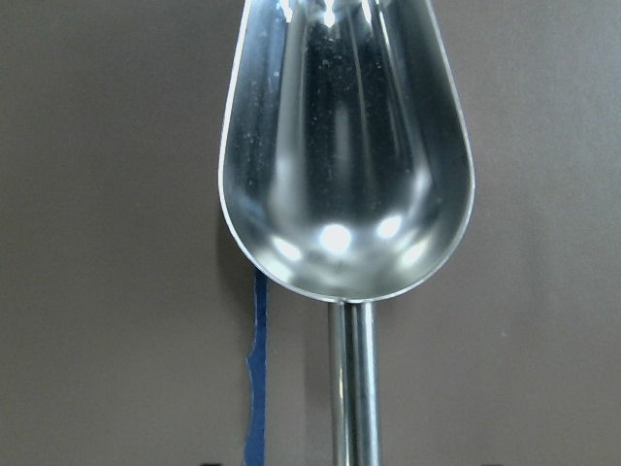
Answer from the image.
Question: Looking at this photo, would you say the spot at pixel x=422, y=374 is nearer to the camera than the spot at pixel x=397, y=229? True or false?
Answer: false

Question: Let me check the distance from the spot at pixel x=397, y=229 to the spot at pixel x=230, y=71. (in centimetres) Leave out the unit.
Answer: 10.6

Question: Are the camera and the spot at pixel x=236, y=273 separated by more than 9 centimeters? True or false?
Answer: true

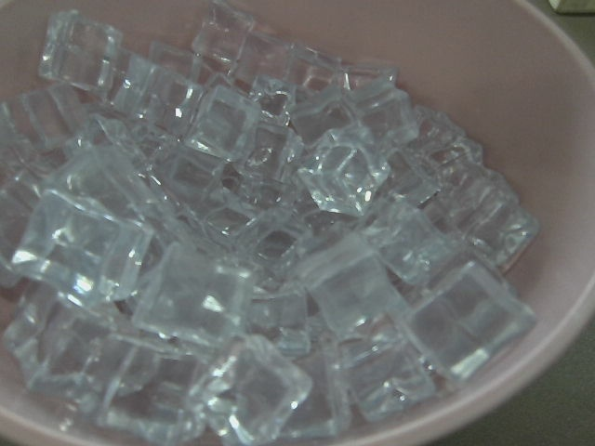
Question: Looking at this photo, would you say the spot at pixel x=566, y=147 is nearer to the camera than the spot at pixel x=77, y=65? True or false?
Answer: true

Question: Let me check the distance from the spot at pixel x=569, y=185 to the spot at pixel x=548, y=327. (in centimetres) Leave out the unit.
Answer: 6.3

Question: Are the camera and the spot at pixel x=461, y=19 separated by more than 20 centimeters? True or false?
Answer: false

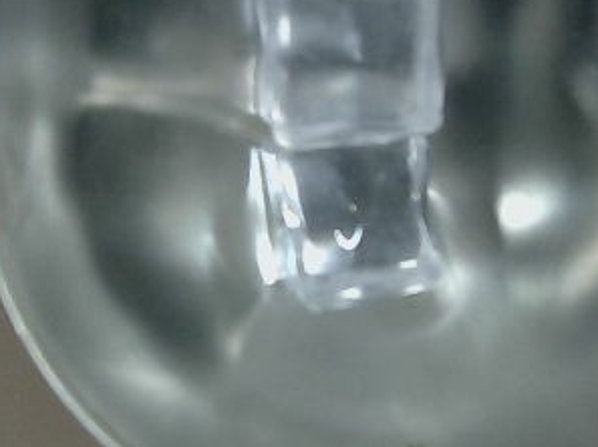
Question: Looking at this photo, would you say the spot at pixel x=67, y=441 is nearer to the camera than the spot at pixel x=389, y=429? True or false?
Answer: false

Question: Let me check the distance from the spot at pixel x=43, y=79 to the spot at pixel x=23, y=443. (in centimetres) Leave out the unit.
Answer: 21.0

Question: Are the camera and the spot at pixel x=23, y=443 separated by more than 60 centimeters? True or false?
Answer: false

